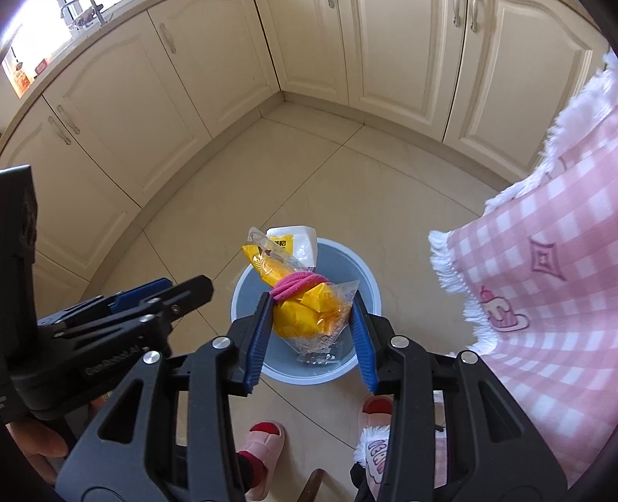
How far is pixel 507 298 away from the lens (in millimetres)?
126

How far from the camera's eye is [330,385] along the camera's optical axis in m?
0.52

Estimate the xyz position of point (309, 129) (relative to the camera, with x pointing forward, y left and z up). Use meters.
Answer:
(0.976, 0.004, 0.479)

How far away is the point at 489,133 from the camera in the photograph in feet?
1.77

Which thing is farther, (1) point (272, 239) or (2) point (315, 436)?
(2) point (315, 436)

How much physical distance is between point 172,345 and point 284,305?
0.73 m

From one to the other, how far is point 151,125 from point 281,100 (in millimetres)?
702

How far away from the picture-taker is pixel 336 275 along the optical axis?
49.1 centimetres

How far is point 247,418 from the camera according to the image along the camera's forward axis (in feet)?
1.61

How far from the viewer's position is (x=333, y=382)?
1.696 feet

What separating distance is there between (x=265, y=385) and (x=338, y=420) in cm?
21.3

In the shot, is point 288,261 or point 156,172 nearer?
point 288,261

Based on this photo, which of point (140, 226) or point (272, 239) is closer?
point (272, 239)

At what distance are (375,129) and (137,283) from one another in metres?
1.16

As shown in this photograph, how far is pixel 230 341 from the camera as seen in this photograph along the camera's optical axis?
7.7 centimetres

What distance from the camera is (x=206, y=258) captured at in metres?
0.74

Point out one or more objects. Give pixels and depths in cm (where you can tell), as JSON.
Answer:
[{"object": "bin", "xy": [367, 282], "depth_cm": 37.4}, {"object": "pink band", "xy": [297, 284]}, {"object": "yellow snack bag", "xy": [301, 309], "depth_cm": 11.3}]

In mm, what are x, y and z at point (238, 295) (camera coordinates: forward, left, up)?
(389, 123, -98)
